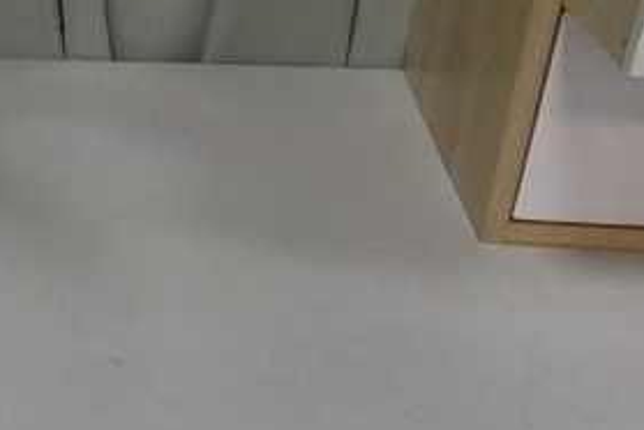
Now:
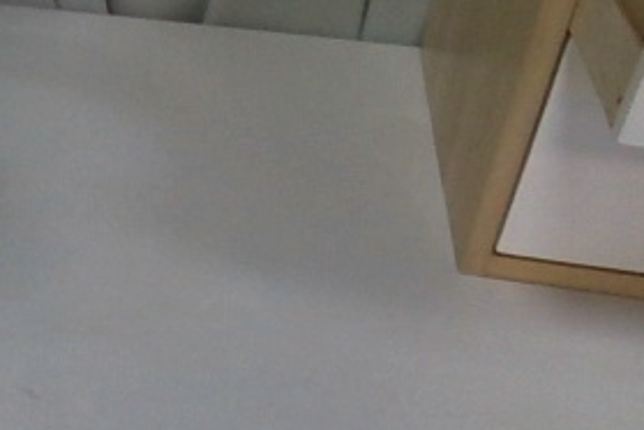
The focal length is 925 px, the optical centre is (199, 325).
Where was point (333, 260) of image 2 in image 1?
[366, 240]
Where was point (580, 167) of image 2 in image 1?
[582, 131]
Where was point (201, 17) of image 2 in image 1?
[200, 57]
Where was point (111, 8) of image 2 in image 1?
[115, 55]
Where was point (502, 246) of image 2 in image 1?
[518, 212]
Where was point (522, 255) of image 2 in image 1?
[538, 219]
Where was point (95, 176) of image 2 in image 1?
[132, 190]
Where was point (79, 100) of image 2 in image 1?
[102, 132]
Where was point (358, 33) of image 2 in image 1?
[346, 62]
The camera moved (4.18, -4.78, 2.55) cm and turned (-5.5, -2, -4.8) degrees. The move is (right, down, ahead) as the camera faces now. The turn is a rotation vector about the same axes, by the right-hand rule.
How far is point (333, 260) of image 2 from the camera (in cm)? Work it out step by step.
Match in image 1: (366, 240)
Lens distortion: small
Corrected for the turn = (366, 240) rotated by (5.5, 2, 4.8) degrees = (412, 165)
Disparity in y = 165 - 260 = -95 px
Pixels from centre = 165 - 325 = -160 px
Depth = (focal length * move down - pixels from centre * move ahead) / disparity = (925 * (-4.78) - (-160) * 2.55) / (-95) = (-4421.5 - (-408)) / (-95) = -4013.5 / (-95) = 42.2 cm
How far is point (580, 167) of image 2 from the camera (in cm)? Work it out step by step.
Match in image 1: (582, 131)
Lens distortion: small
Corrected for the turn = (582, 131) rotated by (5.5, 2, 4.8) degrees = (649, 68)
Disparity in y = 68 - 167 = -99 px
Pixels from centre = 68 - 325 = -257 px
Depth = (focal length * move down - pixels from centre * move ahead) / disparity = (925 * (-4.78) - (-257) * 2.55) / (-99) = (-4421.5 - (-655.35)) / (-99) = -3766.15 / (-99) = 38.0 cm
